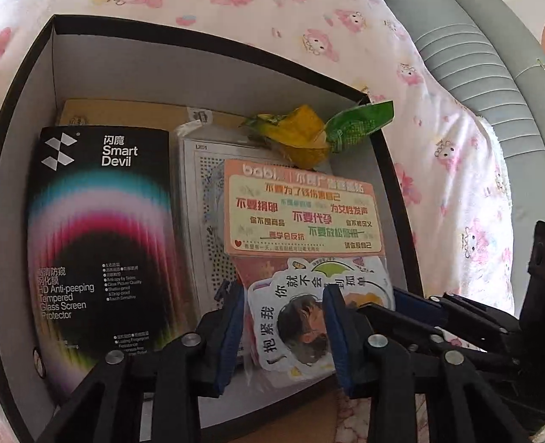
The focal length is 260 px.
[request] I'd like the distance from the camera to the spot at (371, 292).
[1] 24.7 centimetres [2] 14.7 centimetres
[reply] [2]
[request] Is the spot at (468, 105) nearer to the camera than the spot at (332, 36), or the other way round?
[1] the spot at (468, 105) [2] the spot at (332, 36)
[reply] [2]
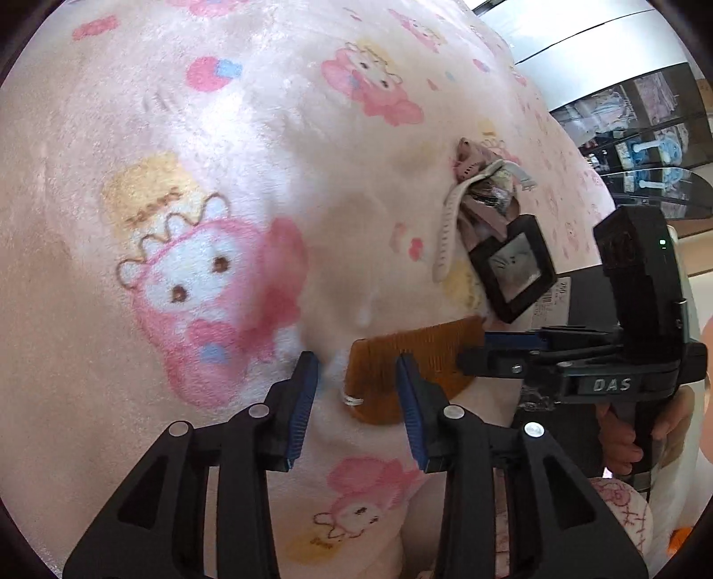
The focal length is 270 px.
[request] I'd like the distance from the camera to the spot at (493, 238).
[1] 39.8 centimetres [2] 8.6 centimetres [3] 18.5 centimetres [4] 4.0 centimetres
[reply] [3]
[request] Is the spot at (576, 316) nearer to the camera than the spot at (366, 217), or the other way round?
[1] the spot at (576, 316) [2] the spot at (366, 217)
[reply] [2]
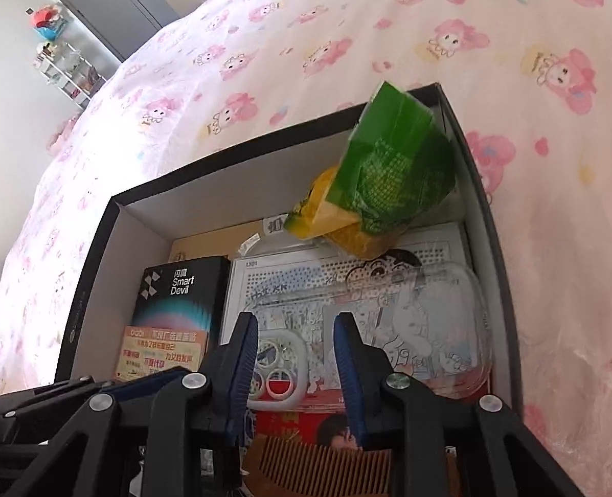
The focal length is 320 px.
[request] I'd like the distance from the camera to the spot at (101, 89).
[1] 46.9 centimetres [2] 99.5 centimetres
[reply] [2]
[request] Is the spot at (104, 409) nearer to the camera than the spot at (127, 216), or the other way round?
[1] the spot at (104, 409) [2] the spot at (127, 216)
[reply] [1]
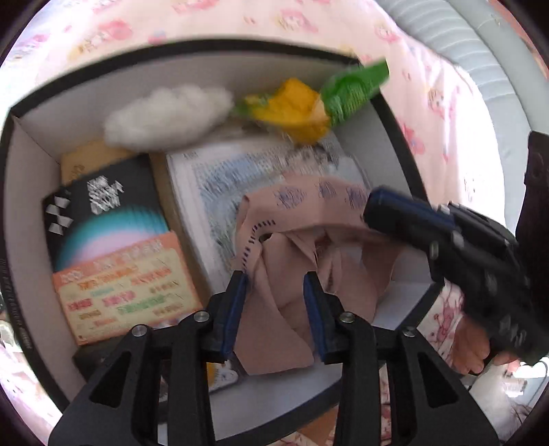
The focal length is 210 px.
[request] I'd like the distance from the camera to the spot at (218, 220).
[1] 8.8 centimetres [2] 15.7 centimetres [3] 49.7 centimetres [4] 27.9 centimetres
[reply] [2]
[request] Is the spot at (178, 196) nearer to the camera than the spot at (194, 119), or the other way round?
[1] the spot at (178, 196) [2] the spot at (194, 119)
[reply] [2]
